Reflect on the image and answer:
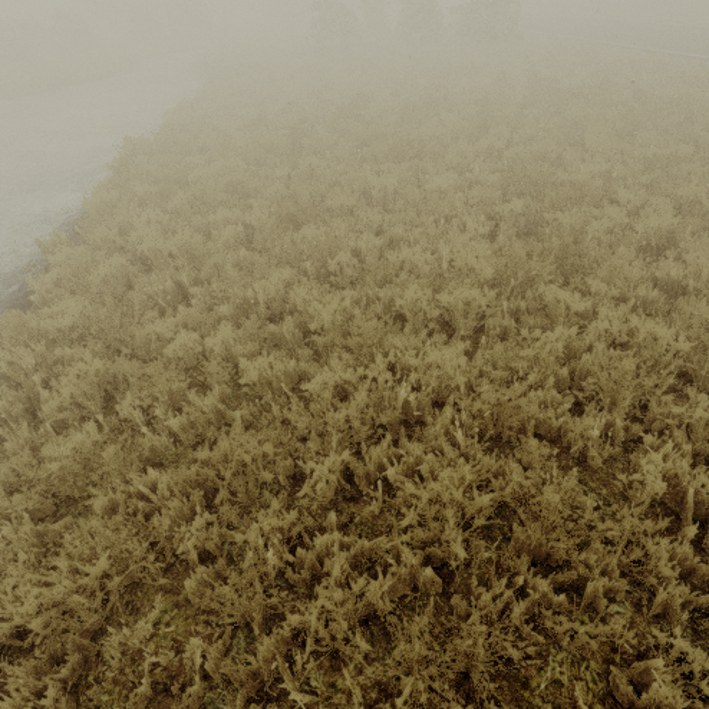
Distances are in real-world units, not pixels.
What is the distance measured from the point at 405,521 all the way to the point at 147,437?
2357 mm

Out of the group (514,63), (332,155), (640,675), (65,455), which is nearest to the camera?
(640,675)

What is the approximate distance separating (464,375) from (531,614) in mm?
2028

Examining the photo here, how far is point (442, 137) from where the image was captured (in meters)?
11.1

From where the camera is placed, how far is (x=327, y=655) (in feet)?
10.2

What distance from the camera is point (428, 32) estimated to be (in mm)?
24295

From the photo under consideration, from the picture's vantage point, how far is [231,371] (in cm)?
510

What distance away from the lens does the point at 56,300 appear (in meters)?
6.17

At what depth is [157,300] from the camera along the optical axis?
6.30 metres

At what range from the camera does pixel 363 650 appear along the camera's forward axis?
2794 millimetres

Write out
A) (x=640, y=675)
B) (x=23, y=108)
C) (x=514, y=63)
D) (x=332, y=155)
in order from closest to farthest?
(x=640, y=675) → (x=332, y=155) → (x=514, y=63) → (x=23, y=108)

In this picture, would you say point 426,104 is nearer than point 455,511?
No

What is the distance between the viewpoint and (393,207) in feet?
25.1

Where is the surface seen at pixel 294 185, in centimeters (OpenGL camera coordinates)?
(-108, 314, -841)

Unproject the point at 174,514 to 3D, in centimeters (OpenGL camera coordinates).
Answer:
(-136, -121, -368)

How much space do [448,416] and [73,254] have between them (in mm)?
6175

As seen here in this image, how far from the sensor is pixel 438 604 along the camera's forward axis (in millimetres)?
3248

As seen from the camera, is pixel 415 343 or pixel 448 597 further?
pixel 415 343

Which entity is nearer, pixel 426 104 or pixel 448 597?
pixel 448 597

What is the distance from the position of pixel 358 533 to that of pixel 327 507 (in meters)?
0.43

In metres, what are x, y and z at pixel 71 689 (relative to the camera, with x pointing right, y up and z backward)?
(-1.77, -2.10, -3.13)
